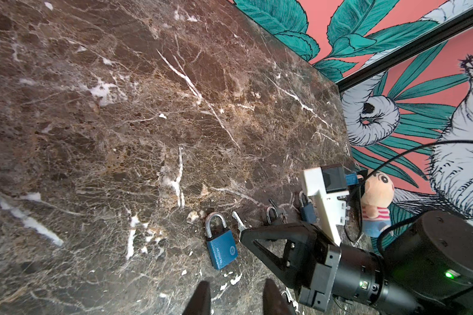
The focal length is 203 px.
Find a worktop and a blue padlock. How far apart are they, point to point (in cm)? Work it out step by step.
Worktop: at (107, 140), depth ~ 20.7 cm
Blue padlock: at (221, 250), depth ~ 25.2 cm
Difference across the image ~ 16.4 cm
Depth difference = 25.2 - 20.7 = 4.5 cm
Total distance = sqrt(difference across the image**2 + depth difference**2) = sqrt(16.4**2 + 4.5**2) = 17.0 cm
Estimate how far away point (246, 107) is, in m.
0.363
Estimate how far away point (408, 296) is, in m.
0.206
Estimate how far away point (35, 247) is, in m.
0.159
